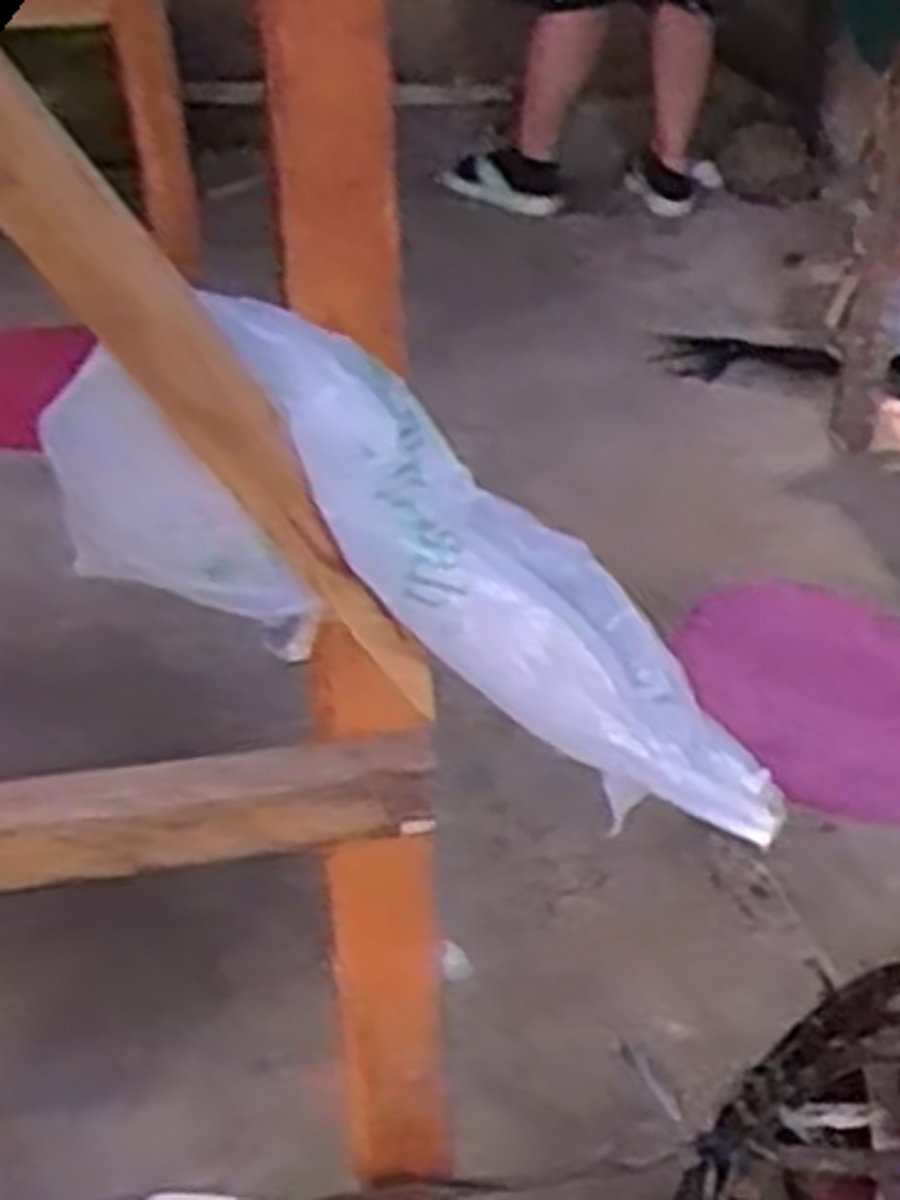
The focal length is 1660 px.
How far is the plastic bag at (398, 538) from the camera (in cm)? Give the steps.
Edges: (38, 431), (778, 787)
True size ≈ 27.9 cm
Size in pixels = √((778 − 38)² + (787 − 431)²) = 821 px
Distance = focal length × true size ÷ size in pixels = 1660 × 27.9 ÷ 821 = 56.4 cm
